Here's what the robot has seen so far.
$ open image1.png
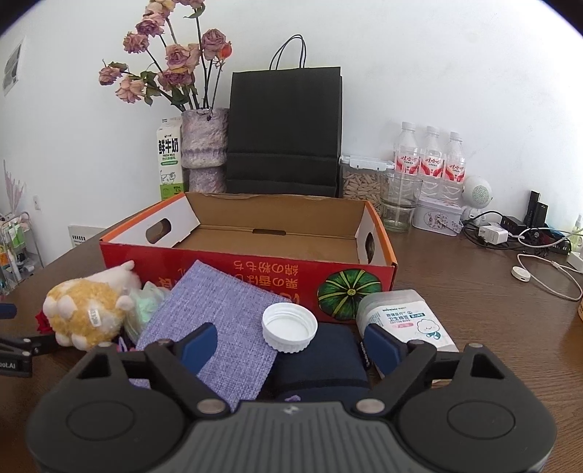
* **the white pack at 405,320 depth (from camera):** 204 millimeters
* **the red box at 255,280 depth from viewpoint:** 255 millimeters
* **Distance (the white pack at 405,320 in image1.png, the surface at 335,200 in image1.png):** 270 millimeters
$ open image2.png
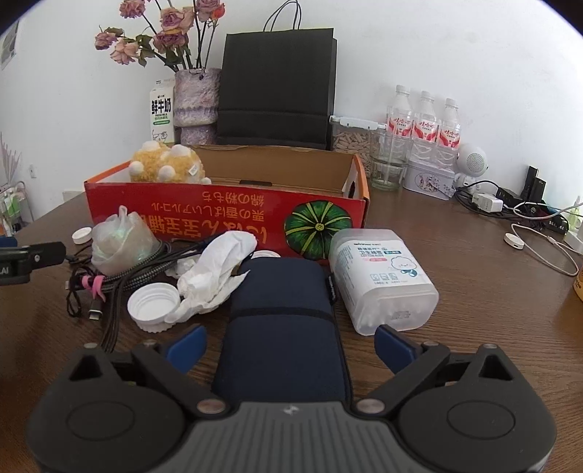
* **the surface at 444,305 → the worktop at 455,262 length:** 95 millimeters
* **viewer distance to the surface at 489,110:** 459 millimeters
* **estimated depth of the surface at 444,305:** 217 millimeters
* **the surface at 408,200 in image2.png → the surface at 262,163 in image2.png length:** 270 millimeters
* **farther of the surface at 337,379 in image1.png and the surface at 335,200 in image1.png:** the surface at 335,200 in image1.png
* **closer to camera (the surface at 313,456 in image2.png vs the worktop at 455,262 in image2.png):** the surface at 313,456 in image2.png
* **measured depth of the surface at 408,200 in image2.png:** 456 millimeters
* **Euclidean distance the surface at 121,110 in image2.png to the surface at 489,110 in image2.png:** 1101 millimeters
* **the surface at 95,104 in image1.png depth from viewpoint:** 682 millimeters
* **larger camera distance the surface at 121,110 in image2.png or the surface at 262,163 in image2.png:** the surface at 121,110 in image2.png
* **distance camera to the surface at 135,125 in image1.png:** 696 millimeters
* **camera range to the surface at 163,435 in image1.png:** 42 millimeters
